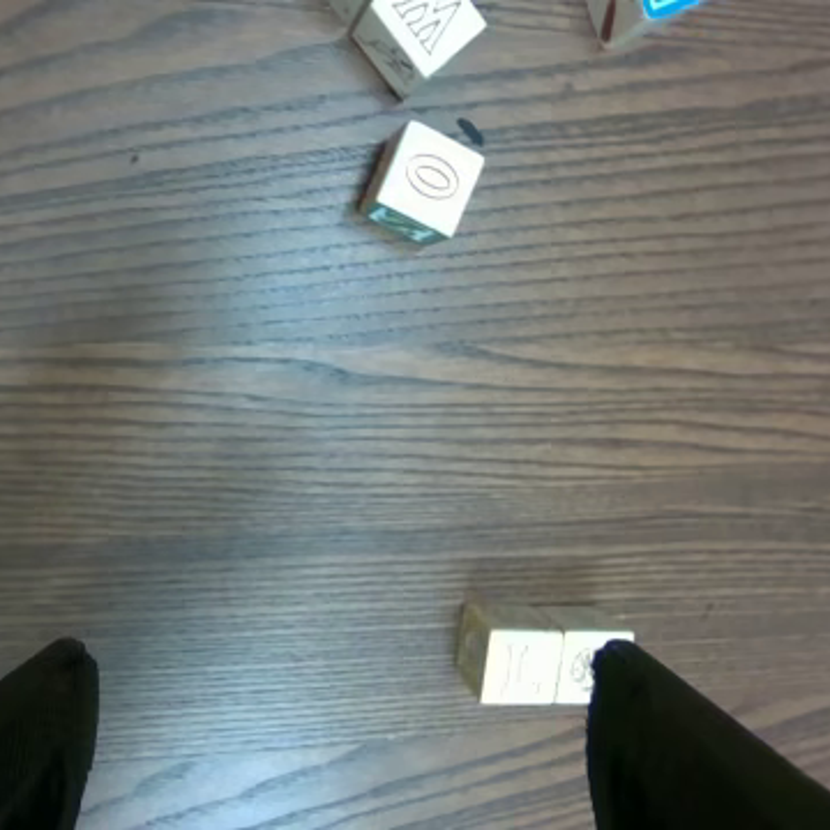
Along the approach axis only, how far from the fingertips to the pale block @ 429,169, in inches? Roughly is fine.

8 in

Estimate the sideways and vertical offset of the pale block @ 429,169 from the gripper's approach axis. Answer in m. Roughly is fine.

right by 0.03 m, then up by 0.04 m

